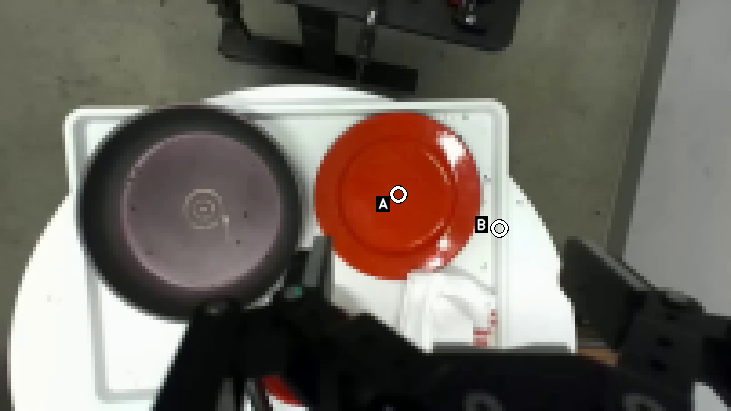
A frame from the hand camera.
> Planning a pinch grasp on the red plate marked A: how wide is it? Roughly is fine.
254 mm
